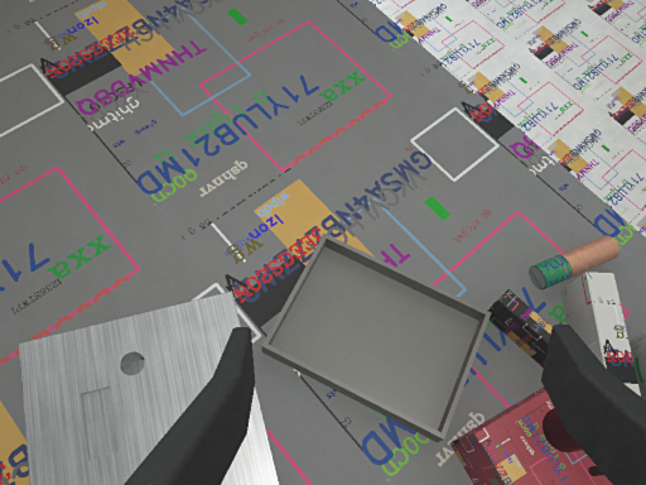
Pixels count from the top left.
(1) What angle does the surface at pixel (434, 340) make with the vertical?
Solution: 90 degrees
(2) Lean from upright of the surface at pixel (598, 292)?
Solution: 89 degrees
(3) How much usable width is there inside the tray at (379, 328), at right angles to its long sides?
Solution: 84 mm
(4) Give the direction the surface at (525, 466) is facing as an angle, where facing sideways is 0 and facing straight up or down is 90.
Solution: 90 degrees
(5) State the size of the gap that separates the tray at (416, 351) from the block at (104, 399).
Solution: 11 mm
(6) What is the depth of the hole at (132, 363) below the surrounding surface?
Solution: 17 mm
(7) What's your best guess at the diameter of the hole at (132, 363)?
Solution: 13 mm
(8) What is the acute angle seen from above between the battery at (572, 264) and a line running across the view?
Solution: 24 degrees
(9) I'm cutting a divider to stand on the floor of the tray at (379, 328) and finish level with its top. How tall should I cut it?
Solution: 14 mm
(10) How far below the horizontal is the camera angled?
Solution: 64 degrees
